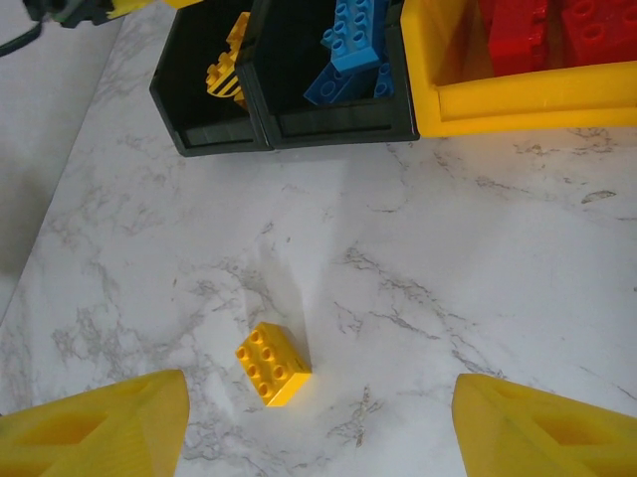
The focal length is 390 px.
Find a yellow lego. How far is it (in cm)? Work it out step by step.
Position in the image: (275, 368)
Endpoints: (249, 333), (293, 394)
Apparent size = sqrt((293 - 249)^2 + (394 - 333)^2) = 75 px
True size ≈ 5.1 cm
Distance from the camera = focal length * true size / apparent size = 390 * 5.1 / 75 = 26.5 cm
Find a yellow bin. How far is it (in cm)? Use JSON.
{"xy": [459, 96], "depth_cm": 21.7}
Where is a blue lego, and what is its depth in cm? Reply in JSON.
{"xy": [332, 86], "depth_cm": 30.1}
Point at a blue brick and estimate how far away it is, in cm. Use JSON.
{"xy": [354, 40], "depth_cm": 26.4}
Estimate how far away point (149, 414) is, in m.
0.07
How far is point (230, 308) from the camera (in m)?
0.32
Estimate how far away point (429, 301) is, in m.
0.23
